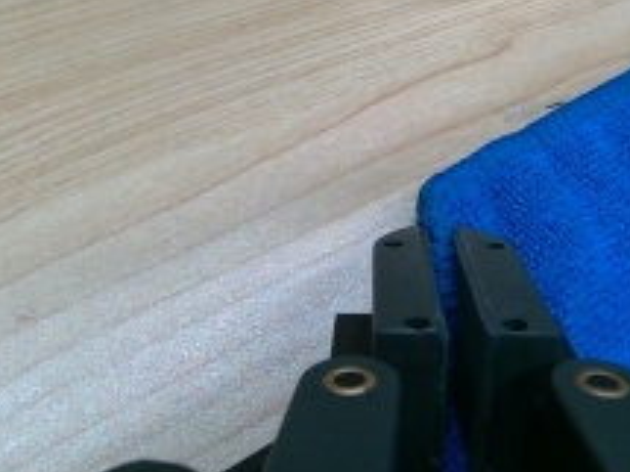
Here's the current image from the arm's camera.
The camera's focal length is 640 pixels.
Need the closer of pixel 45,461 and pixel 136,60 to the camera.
Pixel 45,461 is closer to the camera.
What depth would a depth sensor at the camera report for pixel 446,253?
Somewhere near 10.3 centimetres.
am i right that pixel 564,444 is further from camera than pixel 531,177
No
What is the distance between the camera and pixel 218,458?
9.9 centimetres from the camera.
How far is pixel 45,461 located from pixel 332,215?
It's about 6.3 centimetres.
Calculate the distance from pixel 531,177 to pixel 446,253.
It's about 2.8 centimetres.
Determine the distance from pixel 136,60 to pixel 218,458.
Roughly 8.8 centimetres in a straight line.
